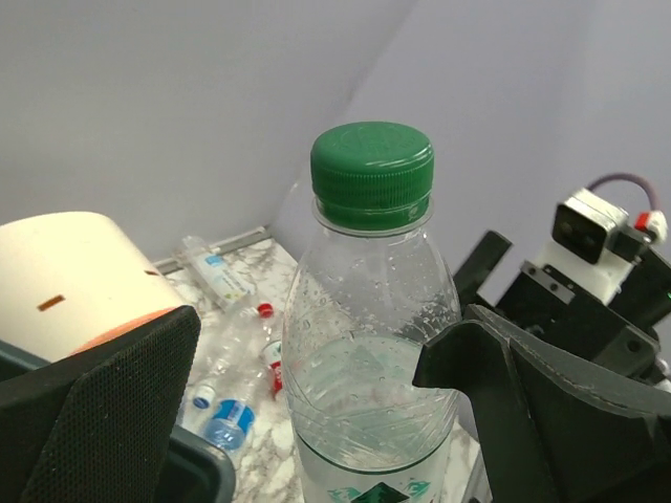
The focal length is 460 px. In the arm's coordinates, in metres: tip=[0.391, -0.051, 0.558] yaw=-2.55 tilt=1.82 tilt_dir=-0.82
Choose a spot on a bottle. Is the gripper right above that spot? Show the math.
Bottle: pixel (372, 298)
Going straight down, the gripper lands at: (325, 313)
Gap right in the picture ≈ 0.002 m
Gap up in the picture ≈ -0.015 m (as if seen from straight overhead; perspective puts the point's pixel above the landing spot)
Picture right, in the arm's axes = (cos(yaw), sin(yaw)) = (cos(-2.55), sin(-2.55)) = (-0.830, -0.558)
Picture up, in the arm's axes = (-sin(yaw), cos(yaw)) = (0.558, -0.830)
Move = gap right × picture right + gap up × picture up = 0.002 × (-0.830, -0.558) + (-0.015) × (0.558, -0.830) = (-0.010, 0.011) m
Target = tip + move = (0.391, -0.051) + (-0.010, 0.011) = (0.381, -0.040) m
Length of the move = √((-0.010)² + 0.011²) = 0.015 m
Lined up (within 0.02 m)? 0.015 < 0.02, so yes
